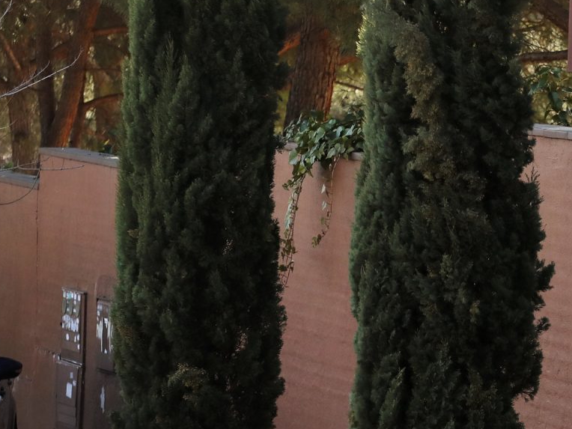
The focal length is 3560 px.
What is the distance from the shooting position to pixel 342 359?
23.7 metres

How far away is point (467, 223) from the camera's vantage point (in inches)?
576

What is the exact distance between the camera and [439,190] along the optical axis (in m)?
14.7

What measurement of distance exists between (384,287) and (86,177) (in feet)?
48.9

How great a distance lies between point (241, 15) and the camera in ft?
59.9

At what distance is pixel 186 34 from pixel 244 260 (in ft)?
3.92

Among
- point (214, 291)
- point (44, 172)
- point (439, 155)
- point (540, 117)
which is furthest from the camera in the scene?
point (44, 172)

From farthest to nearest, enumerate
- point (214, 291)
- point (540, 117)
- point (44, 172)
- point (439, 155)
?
point (44, 172) → point (540, 117) → point (214, 291) → point (439, 155)

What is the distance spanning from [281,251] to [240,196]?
5775 mm

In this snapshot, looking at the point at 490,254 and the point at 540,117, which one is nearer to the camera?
the point at 490,254

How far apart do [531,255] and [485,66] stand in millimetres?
852

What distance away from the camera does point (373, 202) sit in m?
15.2

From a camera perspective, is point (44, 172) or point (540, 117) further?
point (44, 172)

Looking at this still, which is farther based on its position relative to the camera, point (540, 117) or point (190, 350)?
point (540, 117)

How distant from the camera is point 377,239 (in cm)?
1514

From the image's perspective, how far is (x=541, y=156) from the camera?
20.4m

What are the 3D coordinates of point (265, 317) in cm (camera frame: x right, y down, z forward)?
(-11, 54, 1852)

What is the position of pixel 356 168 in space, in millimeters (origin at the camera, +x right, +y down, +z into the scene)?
(459, -300, 23329)

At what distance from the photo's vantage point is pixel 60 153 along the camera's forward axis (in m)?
30.6

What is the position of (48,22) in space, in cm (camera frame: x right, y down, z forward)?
(-319, -258, 4792)

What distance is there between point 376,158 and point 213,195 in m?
3.07

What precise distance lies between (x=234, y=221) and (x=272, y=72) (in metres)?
0.87

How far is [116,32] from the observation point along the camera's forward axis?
4842cm
